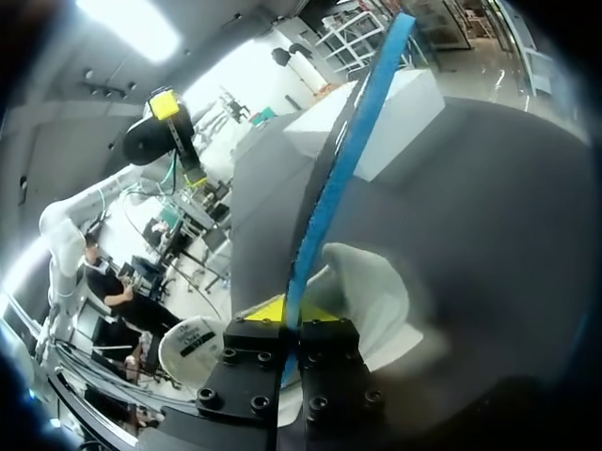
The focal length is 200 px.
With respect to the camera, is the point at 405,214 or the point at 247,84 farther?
the point at 247,84

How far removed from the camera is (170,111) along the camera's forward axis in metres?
0.134

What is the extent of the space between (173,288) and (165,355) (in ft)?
13.388

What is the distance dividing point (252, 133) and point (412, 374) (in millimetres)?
3040

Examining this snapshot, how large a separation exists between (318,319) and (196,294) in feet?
9.433

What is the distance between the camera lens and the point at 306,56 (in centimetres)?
343.4

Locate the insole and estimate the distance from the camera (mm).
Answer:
(348, 160), 61 mm

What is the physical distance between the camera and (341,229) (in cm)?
29.9

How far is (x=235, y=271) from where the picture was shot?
0.447m

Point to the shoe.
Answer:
(372,283)

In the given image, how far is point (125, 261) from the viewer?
3.407m

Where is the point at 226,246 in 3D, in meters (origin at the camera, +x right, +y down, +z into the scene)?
(-0.689, 0.190, 1.915)

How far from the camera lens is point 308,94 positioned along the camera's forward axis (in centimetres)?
414.0

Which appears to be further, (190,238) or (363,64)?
(190,238)

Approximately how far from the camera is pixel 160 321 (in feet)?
5.111

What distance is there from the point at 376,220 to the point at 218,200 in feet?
10.833

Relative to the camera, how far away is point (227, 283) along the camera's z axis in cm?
198.9

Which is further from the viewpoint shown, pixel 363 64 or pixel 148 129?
pixel 363 64

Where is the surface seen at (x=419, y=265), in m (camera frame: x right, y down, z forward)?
(0.135, 0.041, 0.182)
